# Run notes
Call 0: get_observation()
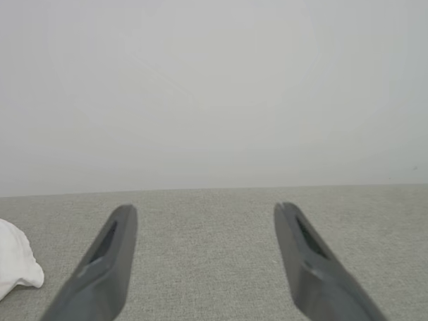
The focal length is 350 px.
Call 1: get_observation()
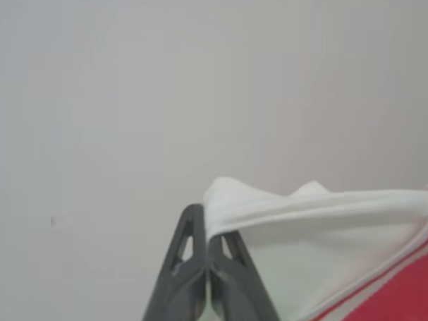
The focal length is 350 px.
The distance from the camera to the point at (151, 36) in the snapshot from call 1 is 366 mm.
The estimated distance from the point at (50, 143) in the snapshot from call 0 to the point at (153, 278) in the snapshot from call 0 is 347 mm.
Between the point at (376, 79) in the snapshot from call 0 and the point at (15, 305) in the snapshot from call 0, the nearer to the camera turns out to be the point at (15, 305) in the snapshot from call 0.
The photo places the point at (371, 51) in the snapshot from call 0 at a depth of 616 mm.
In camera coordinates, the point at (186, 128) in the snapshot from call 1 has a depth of 390 mm.
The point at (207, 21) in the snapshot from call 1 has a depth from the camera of 381 mm.
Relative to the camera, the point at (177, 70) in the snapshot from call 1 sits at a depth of 377 mm.
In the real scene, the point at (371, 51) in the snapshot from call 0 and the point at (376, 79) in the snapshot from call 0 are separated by 53 mm, point to point.
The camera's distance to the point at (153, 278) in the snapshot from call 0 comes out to 306 mm.
